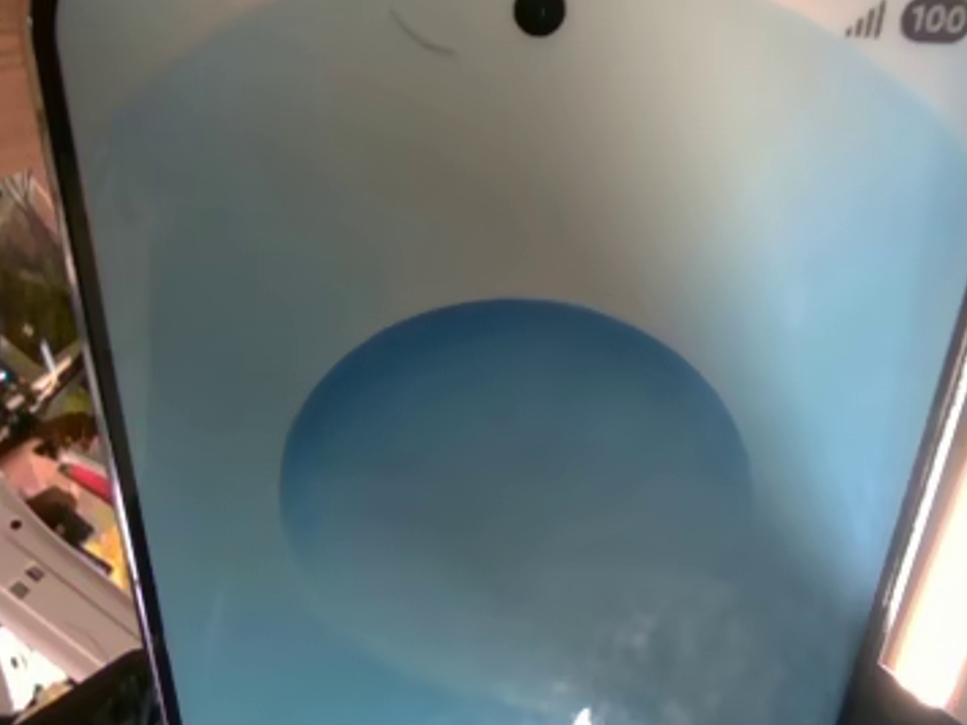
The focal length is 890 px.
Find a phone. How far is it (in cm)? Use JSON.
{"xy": [543, 192], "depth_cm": 6.5}
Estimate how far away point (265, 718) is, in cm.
8.7
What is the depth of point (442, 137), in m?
0.064
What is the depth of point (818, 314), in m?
0.069
